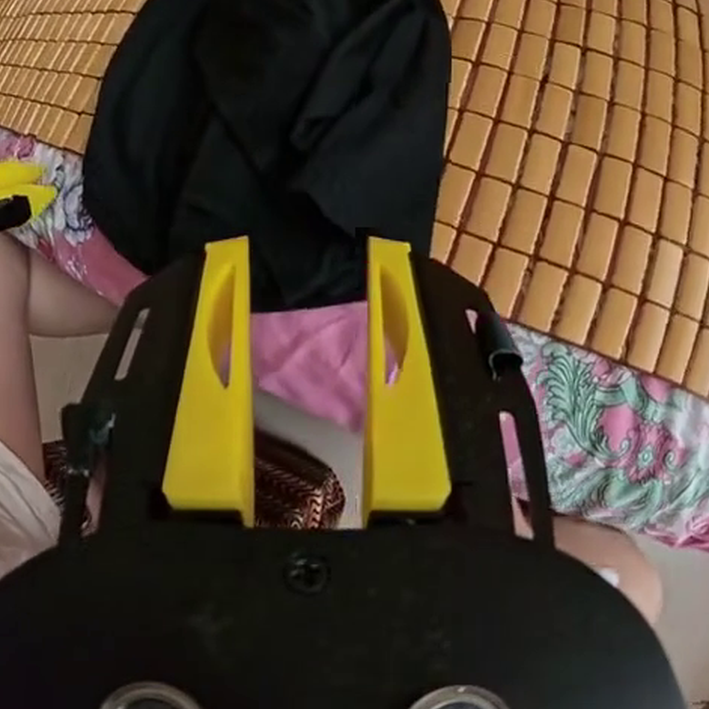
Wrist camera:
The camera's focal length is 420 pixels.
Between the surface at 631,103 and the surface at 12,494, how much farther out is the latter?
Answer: 0.089m
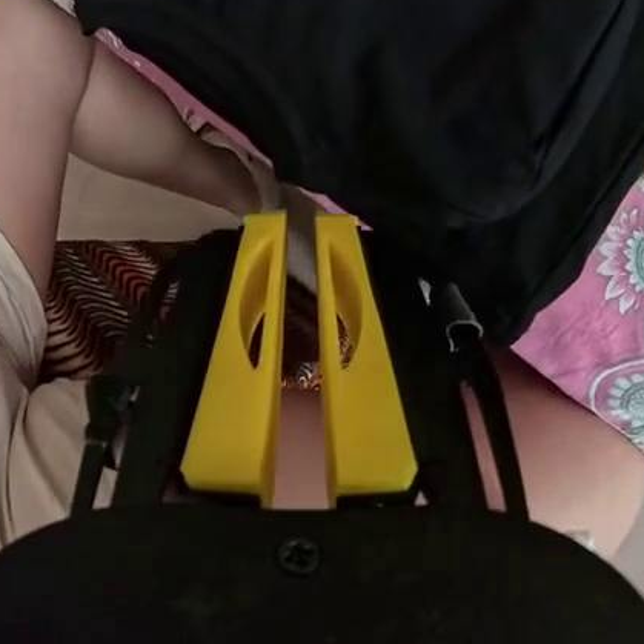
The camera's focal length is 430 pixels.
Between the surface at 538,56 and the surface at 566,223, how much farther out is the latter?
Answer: 0.029m
